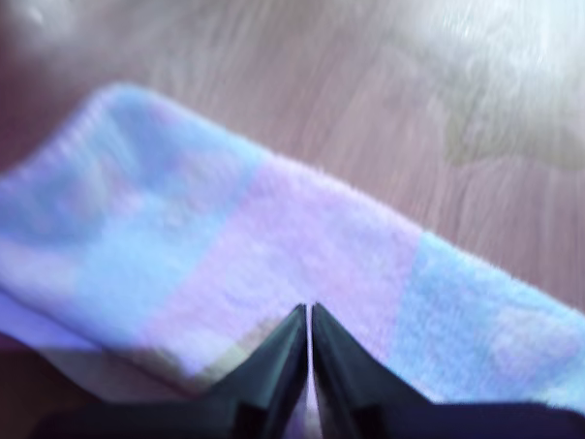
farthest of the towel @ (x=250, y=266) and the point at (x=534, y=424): The towel @ (x=250, y=266).
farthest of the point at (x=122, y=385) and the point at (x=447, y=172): The point at (x=447, y=172).
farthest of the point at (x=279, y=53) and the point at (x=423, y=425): The point at (x=279, y=53).
